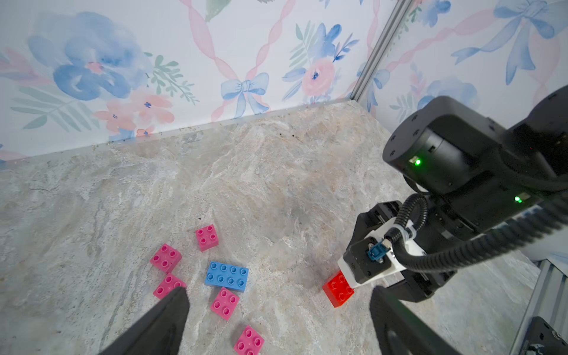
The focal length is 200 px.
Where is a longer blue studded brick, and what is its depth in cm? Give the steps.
Position in the image: (226, 275)
Edges: (207, 272), (247, 280)
Span in pixels = sqrt((247 - 207)**2 + (280 - 272)**2) = 41 px
Physical span ~ 6.4 cm
Depth = focal length * physical span / span in pixels = 200 * 6.4 / 41 = 31.2 cm
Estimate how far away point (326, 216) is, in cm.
45.2
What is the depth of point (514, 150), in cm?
16.3
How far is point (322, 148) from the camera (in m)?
0.587
